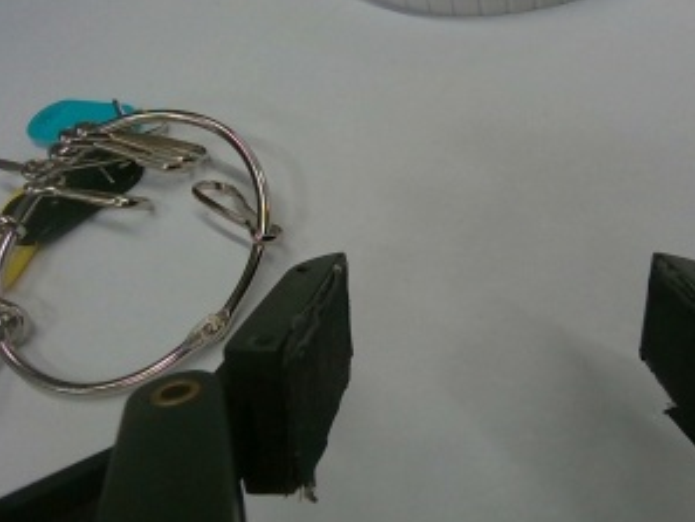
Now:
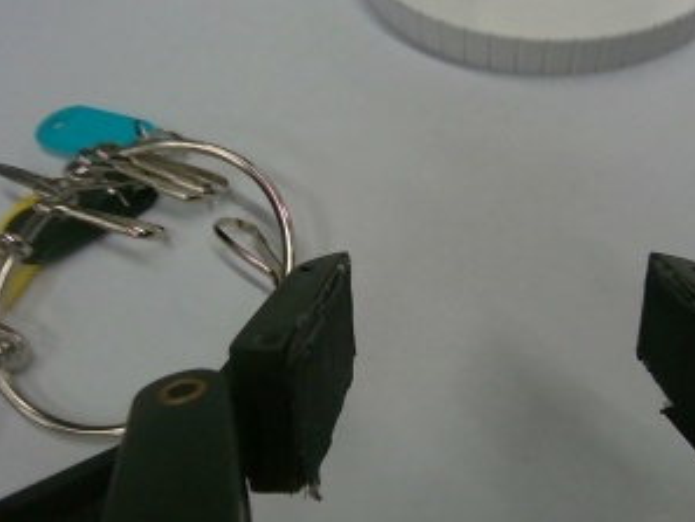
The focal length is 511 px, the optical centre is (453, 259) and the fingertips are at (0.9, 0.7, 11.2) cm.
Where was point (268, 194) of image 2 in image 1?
[241, 153]
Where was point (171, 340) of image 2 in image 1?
[162, 301]
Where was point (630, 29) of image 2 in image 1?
out of view
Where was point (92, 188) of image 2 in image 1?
[77, 167]
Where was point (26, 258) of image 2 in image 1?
[22, 238]
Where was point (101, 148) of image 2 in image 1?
[80, 127]
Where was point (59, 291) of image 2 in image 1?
[56, 267]
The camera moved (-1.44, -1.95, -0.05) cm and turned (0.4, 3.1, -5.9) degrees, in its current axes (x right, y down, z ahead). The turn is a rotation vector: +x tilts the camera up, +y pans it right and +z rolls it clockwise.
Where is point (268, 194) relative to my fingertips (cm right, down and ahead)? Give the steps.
In image 1: (241, 153)
Lens distortion: small
Corrected for the turn = (241, 153) rotated by (-0.4, -3.1, 5.9) degrees = (220, 131)
Shift in y = 131 - 194 = -63 px
Pixels from centre = 131 - 259 = -128 px
Depth = (focal length × move down - pixels from centre × move ahead) / shift = (511 × (-1.95) - (-128) × (-0.05)) / (-63) = (-996.45 - 6.4) / (-63) = -1002.85 / (-63) = 15.9 cm
Right of the camera = (x - centre x) × depth / focal length = (268 - 453) × 15.9 / 511 = -5.8 cm
Down from the camera = (y - centre y) × depth / focal length = (194 - 259) × 15.9 / 511 = -2.0 cm
Offset = (right, down, depth) - fingertips = (-5.8, -2.0, 15.9) - (0.9, 0.7, 11.2) = (-6.7, -2.7, 4.7) cm
Between the fingers? no
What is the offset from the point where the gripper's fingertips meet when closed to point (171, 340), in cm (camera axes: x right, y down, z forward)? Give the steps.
In image 1: (162, 301)
Lens distortion: small
Corrected for the turn = (162, 301) rotated by (-0.4, -3.1, 5.9) degrees = (121, 273)
Shift in y = 273 - 340 = -67 px
Pixels from centre = 273 - 259 = 14 px
Depth = (focal length × move down - pixels from centre × move ahead) / shift = (511 × (-1.95) - 14 × (-0.05)) / (-67) = (-996.45 - (-0.7)) / (-67) = -995.75 / (-67) = 14.9 cm
Right of the camera = (x - centre x) × depth / focal length = (171 - 453) × 14.9 / 511 = -8.2 cm
Down from the camera = (y - centre y) × depth / focal length = (340 - 259) × 14.9 / 511 = 2.4 cm
Offset = (right, down, depth) - fingertips = (-8.2, 2.4, 14.9) - (0.9, 0.7, 11.2) = (-9.1, 1.7, 3.7) cm
Between the fingers? no
